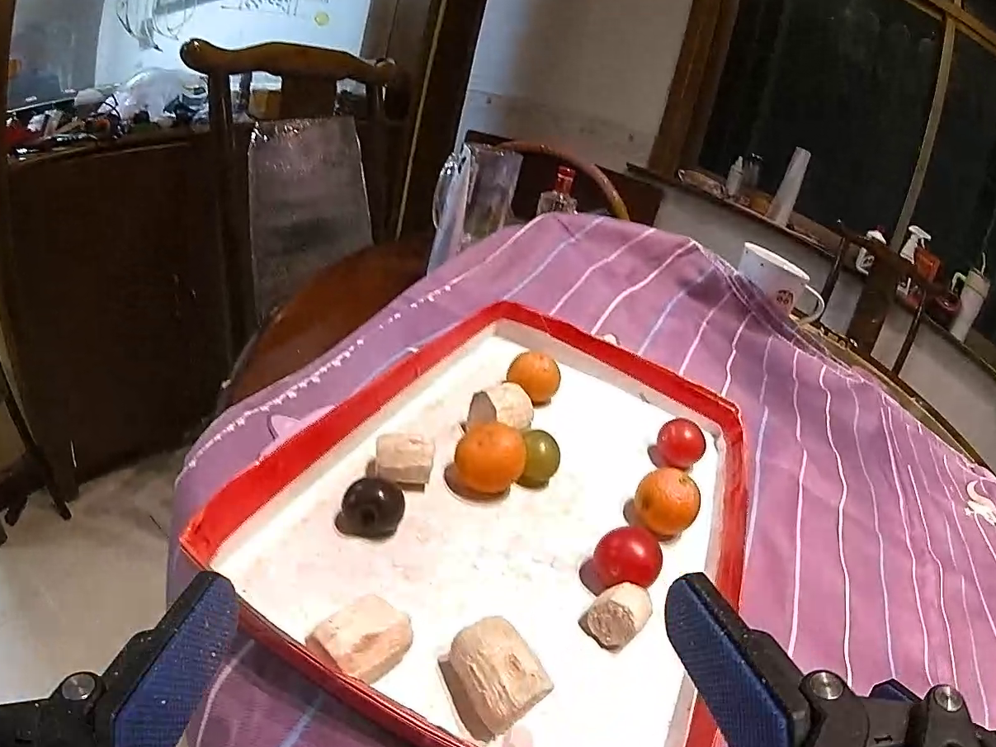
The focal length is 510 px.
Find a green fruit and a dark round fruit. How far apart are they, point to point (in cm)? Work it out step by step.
Green fruit: pixel (543, 454), depth ≈ 26.0 cm
Dark round fruit: pixel (373, 507), depth ≈ 21.2 cm
Gap across the image ≈ 8.3 cm
Depth gap = 26.0 - 21.2 = 4.8 cm
Distance = √(gap across the image² + depth gap²) = √(8.3² + 4.8²) = 9.6 cm
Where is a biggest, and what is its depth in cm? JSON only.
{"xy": [500, 677], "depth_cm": 15.0}
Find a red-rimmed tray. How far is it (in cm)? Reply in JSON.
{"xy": [730, 415], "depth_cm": 32.9}
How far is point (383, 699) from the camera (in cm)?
13.4
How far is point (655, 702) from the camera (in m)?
0.175
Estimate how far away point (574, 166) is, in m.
1.628
